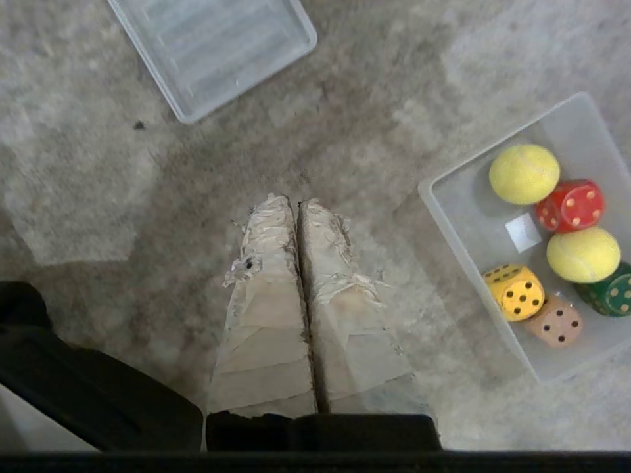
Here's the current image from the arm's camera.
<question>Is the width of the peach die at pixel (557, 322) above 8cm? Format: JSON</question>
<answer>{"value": false}</answer>
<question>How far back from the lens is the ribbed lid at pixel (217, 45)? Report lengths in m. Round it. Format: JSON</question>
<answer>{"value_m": 0.47}</answer>
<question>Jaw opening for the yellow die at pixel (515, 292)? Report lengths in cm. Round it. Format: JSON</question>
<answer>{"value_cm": 5}</answer>
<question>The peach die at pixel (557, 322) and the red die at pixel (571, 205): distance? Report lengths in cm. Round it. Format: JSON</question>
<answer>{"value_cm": 13}</answer>
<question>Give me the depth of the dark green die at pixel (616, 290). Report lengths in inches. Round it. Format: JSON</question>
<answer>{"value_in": 17}</answer>
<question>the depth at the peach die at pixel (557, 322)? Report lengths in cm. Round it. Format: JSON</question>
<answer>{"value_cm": 45}</answer>
